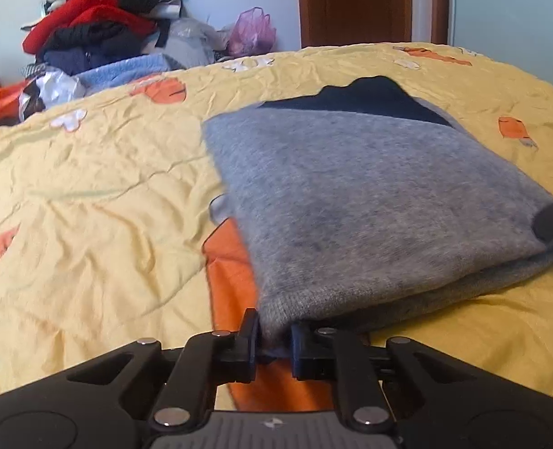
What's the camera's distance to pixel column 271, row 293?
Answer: 13.9 centimeters
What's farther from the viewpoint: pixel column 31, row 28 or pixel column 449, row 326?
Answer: pixel column 31, row 28
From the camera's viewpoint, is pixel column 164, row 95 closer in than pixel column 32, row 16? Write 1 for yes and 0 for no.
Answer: 1
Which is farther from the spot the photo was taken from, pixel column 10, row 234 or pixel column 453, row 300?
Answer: pixel column 10, row 234
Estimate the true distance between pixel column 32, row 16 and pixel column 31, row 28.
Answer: 51.5 centimeters
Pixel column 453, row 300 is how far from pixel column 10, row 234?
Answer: 34.6 centimeters
